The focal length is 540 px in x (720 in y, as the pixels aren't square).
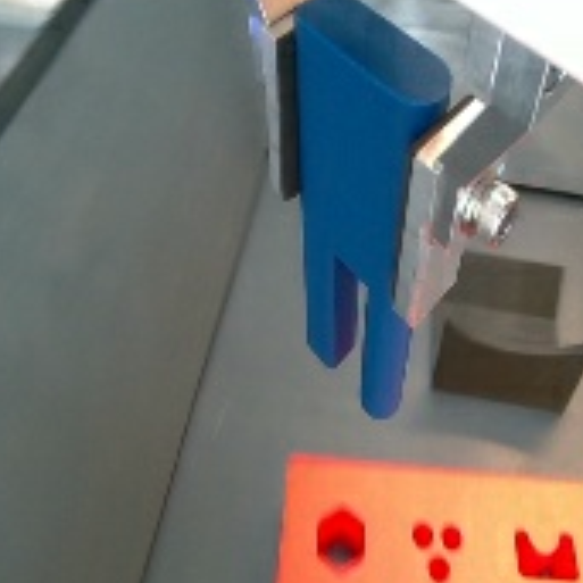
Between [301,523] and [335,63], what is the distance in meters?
0.293

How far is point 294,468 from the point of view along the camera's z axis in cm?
38.9

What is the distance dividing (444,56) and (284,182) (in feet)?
1.695

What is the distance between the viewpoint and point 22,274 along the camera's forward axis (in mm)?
391

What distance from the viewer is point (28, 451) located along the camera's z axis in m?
0.361

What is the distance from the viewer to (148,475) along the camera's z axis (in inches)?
16.59

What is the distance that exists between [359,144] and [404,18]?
542 millimetres

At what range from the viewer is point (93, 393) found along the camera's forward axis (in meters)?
0.407

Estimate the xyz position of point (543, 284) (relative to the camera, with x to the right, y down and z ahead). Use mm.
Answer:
(244, -5, 502)

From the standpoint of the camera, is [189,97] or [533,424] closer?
[533,424]

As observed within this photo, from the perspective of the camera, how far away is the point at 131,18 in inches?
21.11

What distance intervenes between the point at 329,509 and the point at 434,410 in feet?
0.470

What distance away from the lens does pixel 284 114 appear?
0.142 meters

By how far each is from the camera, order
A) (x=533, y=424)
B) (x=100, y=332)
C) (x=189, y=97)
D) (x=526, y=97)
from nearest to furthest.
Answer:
(x=526, y=97) → (x=100, y=332) → (x=533, y=424) → (x=189, y=97)

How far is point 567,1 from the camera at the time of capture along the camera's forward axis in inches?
2.86

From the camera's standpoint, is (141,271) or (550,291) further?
(550,291)

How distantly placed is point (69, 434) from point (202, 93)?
31.6 centimetres

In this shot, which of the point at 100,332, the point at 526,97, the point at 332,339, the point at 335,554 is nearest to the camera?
the point at 526,97

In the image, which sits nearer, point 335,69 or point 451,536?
point 335,69

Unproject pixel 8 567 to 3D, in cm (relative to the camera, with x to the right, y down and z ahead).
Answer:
(-17.6, 12.9, 33.4)

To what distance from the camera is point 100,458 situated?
1.302 ft

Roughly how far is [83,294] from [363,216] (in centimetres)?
33.3

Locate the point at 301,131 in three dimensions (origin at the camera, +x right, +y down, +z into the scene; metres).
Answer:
(0.003, -0.032, 0.146)
